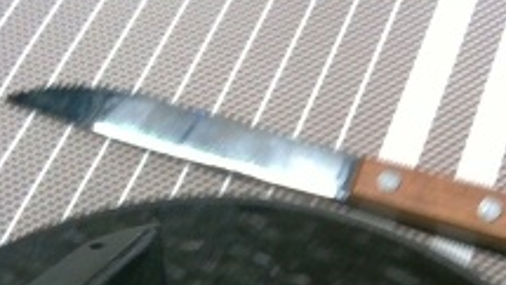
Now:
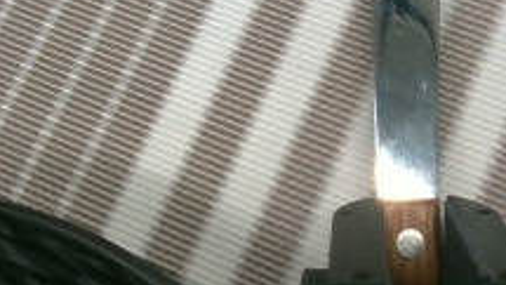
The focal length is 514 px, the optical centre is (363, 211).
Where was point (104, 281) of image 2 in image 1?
[407, 269]
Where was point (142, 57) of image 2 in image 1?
[365, 99]
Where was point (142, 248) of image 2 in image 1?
hidden
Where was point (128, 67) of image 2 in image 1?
[353, 106]
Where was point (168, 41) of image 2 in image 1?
[386, 86]
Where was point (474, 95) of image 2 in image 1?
out of view
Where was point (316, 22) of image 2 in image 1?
out of view
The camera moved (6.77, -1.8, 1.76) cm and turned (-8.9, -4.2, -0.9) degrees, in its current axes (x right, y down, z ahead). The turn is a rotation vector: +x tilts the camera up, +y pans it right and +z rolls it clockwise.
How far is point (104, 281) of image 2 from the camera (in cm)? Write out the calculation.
Match in image 1: (407, 269)
Lens distortion: small
Without the rotation = (407, 269) rotated by (8.9, 4.2, 0.9) degrees = (445, 190)
Parallax in x = 445 - 104 = 341 px
Pixels from centre = 445 - 363 = 82 px
Depth = (focal length · move right - pixels from centre · move ahead) / parallax = (514 · 6.77 - 82 · 1.76) / 341 = (3479.78 - 144.32) / 341 = 3335.46 / 341 = 9.8 cm
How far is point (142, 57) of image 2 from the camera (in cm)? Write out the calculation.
Match in image 1: (365, 99)
Lens distortion: small
Without the rotation = (365, 99) rotated by (8.9, 4.2, 0.9) degrees = (406, 12)
Parallax in x = 406 - 142 = 264 px
Pixels from centre = 406 - 363 = 43 px
Depth = (focal length · move right - pixels from centre · move ahead) / parallax = (514 · 6.77 - 43 · 1.76) / 264 = (3479.78 - 75.68) / 264 = 3404.1 / 264 = 12.9 cm
